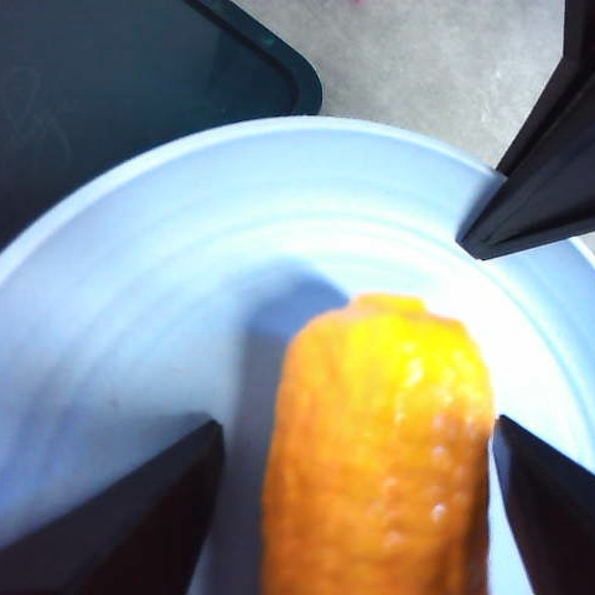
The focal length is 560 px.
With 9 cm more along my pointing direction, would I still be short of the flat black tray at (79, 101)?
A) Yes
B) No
A
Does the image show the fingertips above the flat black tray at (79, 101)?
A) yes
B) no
B
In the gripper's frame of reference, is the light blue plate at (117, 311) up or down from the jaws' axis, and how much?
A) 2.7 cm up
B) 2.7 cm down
A
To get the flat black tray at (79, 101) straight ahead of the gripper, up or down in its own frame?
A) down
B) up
B
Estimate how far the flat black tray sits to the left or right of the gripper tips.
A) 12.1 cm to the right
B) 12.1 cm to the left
B
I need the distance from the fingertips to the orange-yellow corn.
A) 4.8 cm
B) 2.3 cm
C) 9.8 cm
B
